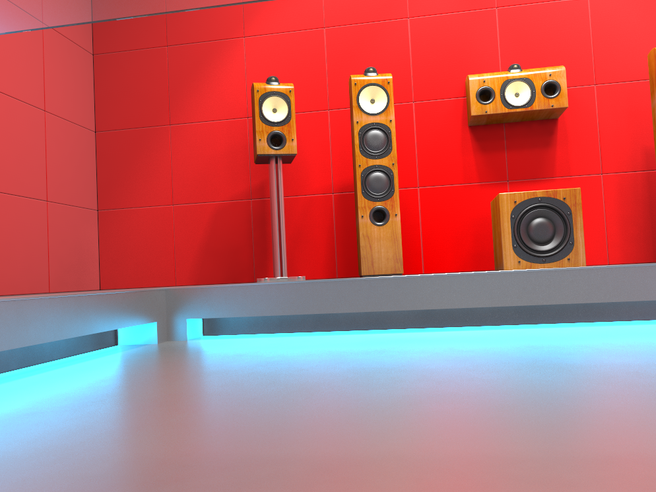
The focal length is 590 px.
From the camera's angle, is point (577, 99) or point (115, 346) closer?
point (115, 346)

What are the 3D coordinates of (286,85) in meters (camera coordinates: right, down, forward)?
(-0.21, -0.82, 2.98)

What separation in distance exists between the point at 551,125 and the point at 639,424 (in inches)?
103

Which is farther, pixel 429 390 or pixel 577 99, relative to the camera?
pixel 577 99

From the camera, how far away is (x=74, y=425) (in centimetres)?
116

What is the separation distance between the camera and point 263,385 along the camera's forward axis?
1.48 meters

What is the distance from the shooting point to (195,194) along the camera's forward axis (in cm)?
359

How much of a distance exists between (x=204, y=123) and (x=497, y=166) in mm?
1768

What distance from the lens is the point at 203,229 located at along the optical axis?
357cm

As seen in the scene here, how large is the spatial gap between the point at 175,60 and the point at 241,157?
2.49 ft

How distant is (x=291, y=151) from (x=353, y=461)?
2270mm

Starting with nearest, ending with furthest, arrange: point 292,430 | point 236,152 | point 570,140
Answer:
point 292,430 → point 570,140 → point 236,152

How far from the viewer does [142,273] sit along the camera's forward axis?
3.62 meters

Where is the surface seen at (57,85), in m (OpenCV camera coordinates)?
(-1.55, -0.92, 3.35)

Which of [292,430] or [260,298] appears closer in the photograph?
[292,430]

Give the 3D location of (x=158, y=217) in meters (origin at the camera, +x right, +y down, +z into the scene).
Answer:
(-1.05, -0.17, 3.62)

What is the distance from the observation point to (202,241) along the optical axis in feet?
11.7

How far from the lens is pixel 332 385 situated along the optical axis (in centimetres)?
143

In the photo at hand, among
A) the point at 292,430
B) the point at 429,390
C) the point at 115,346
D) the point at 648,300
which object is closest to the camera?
the point at 292,430

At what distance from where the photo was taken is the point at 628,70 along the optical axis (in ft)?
10.5

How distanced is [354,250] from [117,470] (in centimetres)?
262

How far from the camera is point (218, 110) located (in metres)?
3.59

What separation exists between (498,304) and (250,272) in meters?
1.57
